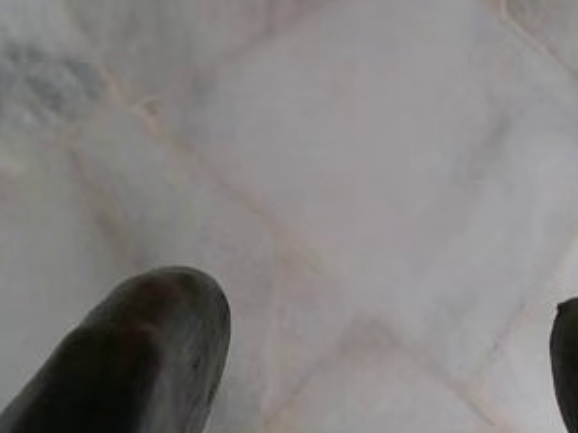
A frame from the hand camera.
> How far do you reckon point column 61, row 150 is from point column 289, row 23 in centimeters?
roughly 23.4 centimeters
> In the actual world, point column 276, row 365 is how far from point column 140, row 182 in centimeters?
roughly 20.1 centimeters
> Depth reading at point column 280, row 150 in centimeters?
roughly 68.4 centimeters
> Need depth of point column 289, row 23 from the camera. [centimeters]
roughly 70.3 centimeters
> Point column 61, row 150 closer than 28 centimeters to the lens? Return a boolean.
false
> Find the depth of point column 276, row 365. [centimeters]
roughly 65.5 centimeters
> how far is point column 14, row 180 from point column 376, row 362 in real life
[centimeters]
roughly 35.5 centimeters
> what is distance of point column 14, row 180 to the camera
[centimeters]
roughly 67.5 centimeters
